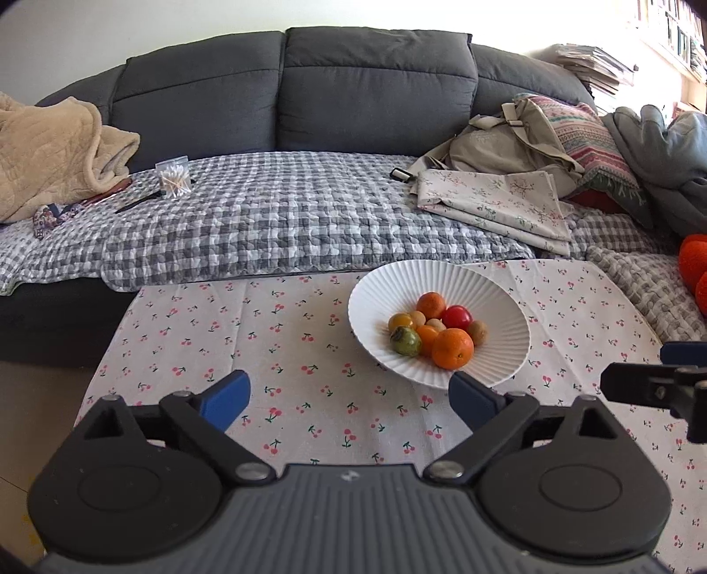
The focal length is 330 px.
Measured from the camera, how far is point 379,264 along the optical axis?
0.489m

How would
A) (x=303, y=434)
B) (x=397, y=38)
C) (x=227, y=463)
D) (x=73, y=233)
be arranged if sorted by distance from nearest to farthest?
1. (x=227, y=463)
2. (x=303, y=434)
3. (x=73, y=233)
4. (x=397, y=38)

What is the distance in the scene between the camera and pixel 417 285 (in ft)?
1.404

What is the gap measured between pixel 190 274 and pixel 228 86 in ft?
2.233

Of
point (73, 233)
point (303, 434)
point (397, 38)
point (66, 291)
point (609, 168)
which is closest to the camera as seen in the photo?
point (303, 434)

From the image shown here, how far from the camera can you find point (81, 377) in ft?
2.092

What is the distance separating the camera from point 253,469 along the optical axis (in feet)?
0.192

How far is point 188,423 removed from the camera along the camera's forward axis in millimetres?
75

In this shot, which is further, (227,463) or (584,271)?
(584,271)

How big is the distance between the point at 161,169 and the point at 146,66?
650 mm

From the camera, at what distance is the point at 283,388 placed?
33.2 cm

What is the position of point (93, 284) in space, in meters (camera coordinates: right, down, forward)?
(-0.453, -0.023, 0.453)

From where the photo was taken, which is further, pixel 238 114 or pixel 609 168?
pixel 238 114

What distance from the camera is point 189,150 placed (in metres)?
0.823

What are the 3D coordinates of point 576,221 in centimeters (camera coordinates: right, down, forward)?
(48.4, -16.1, 56.6)

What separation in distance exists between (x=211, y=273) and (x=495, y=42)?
1.276 metres

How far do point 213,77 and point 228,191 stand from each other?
52.9cm

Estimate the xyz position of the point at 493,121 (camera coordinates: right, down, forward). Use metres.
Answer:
(0.388, -0.473, 0.732)

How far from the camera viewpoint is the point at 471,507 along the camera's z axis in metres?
0.045

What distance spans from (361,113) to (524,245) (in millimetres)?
585

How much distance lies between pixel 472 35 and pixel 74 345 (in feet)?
4.900

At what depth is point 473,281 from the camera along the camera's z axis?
424 millimetres
